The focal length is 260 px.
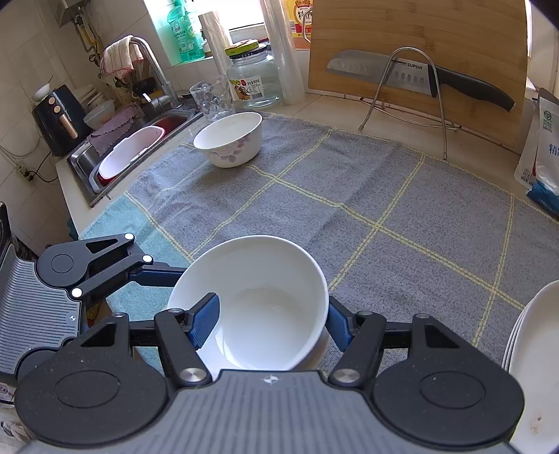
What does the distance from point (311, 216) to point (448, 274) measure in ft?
0.543

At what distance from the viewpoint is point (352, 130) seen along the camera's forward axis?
1.278 ft

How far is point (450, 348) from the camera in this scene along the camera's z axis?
0.064m

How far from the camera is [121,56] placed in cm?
53.5

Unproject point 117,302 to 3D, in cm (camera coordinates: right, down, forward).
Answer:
(-19.7, 8.2, 28.9)

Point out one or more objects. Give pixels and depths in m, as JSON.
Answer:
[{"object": "grey checked cloth", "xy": [349, 196], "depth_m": 0.299}]

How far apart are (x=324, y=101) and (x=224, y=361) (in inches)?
20.13

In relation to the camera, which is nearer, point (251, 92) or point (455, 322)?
point (455, 322)

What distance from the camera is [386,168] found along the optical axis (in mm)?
315

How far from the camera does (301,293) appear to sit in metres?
0.156

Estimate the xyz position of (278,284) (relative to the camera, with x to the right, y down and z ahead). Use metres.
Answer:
(0.006, 0.030, 0.170)

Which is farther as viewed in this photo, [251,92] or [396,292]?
[251,92]

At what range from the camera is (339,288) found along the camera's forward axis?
9.35 inches

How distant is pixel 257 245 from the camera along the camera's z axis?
17.3 centimetres

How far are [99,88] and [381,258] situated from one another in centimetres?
165.7

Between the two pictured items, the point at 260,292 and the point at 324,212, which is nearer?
the point at 260,292

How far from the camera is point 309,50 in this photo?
43.4 centimetres

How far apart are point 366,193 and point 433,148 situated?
0.154m
